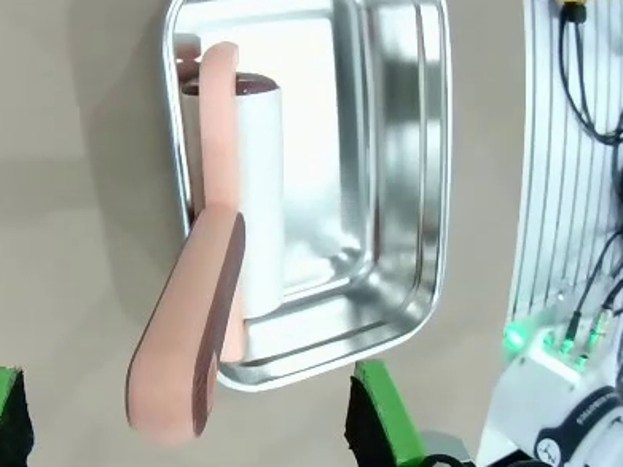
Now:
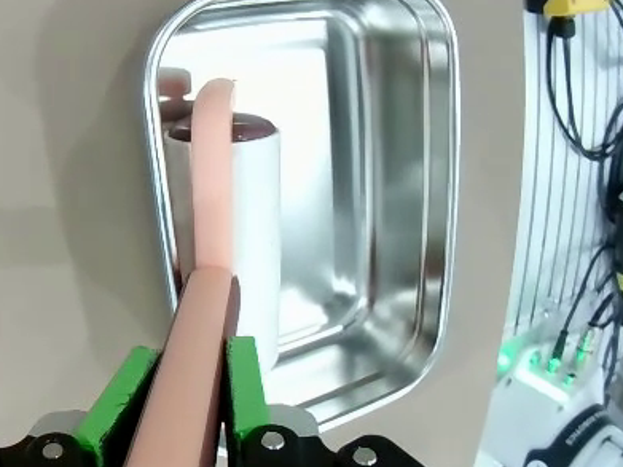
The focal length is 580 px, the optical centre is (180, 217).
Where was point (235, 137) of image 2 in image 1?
[238, 92]
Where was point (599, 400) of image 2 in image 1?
[611, 383]
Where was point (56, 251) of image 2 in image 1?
[84, 196]
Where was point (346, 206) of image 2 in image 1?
[352, 167]
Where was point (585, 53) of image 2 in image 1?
[598, 39]
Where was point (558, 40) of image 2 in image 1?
[570, 25]
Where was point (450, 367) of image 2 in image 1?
[456, 332]
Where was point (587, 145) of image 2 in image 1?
[600, 130]
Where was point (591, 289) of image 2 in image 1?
[606, 274]
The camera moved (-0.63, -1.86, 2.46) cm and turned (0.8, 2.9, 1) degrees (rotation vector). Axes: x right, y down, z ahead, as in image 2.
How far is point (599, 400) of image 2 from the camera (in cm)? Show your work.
Match in image 1: (611, 383)
Lens distortion: too large to triangulate
Depth by eye ~ 52.5 cm
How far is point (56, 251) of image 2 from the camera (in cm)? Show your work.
Match in image 1: (84, 196)
Lens distortion: small
Corrected for the turn = (84, 196) rotated by (-0.8, -2.9, -1) degrees = (53, 206)
Disparity in y = 206 - 251 = -45 px
Pixels from centre = 206 - 217 = -11 px
Depth = (focal length * move down - pixels from centre * move ahead) / disparity = (580 * (-1.86) - (-11) * 2.46) / (-45) = (-1078.8 - (-27.06)) / (-45) = -1051.74 / (-45) = 23.4 cm
